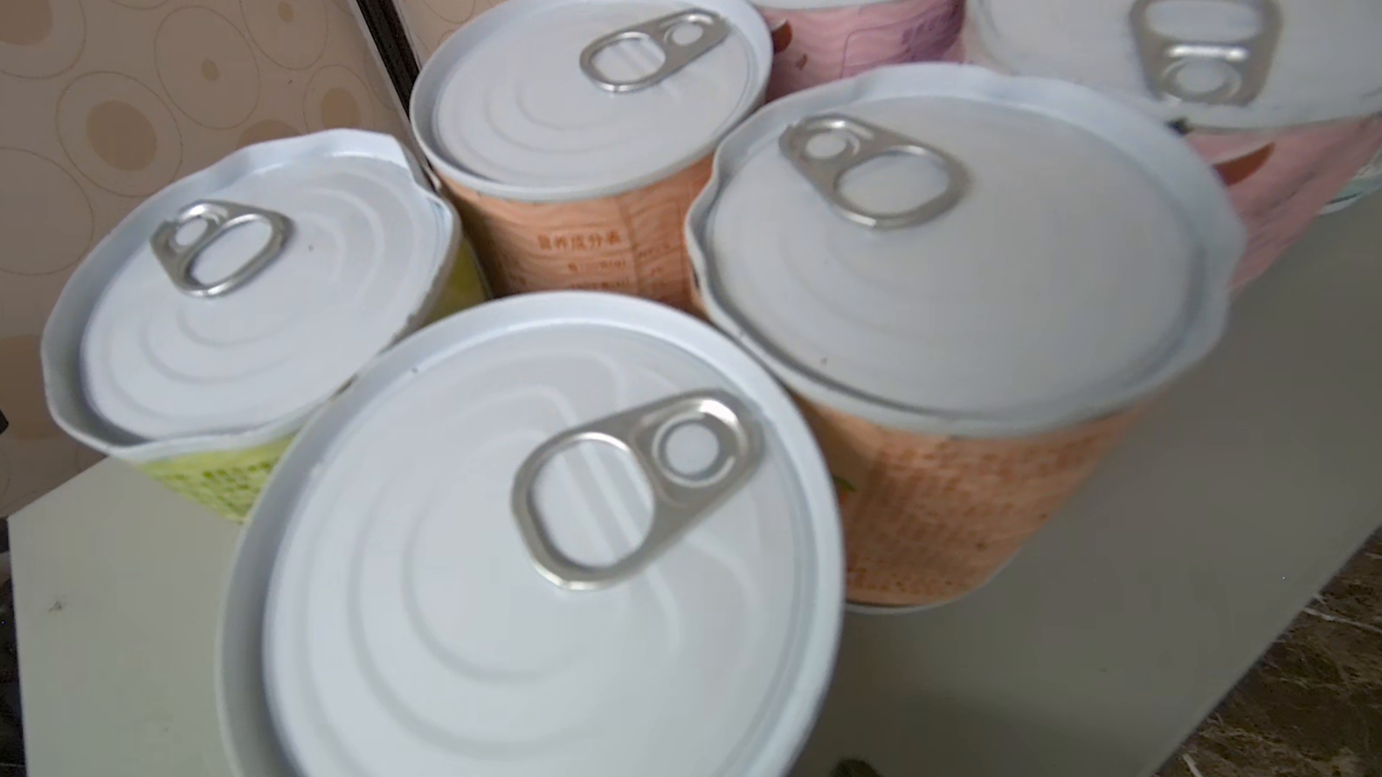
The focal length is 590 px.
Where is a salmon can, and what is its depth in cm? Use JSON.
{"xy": [966, 245], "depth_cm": 8.6}
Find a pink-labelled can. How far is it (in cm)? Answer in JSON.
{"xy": [861, 4], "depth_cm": 12.3}
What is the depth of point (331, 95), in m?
0.741
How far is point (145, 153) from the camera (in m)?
0.602
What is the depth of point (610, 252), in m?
0.115
